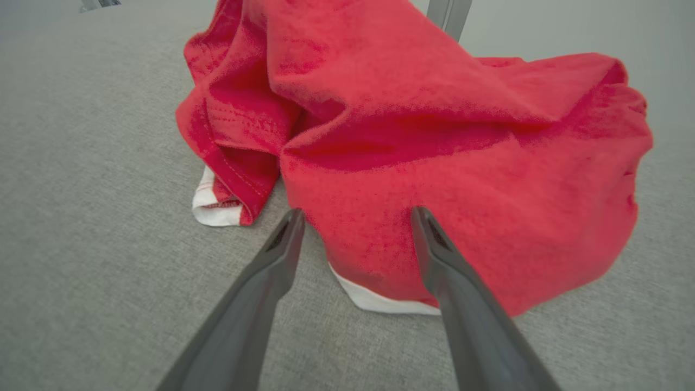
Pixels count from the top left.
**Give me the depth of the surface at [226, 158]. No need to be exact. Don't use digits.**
fourteen centimetres

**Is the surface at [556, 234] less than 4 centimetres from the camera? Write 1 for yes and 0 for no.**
0

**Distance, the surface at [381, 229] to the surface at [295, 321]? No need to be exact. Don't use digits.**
six centimetres

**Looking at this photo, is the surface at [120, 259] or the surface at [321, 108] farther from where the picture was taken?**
the surface at [120, 259]

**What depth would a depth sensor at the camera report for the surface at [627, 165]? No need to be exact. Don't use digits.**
twelve centimetres

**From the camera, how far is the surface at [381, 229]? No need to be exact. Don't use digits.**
eleven centimetres

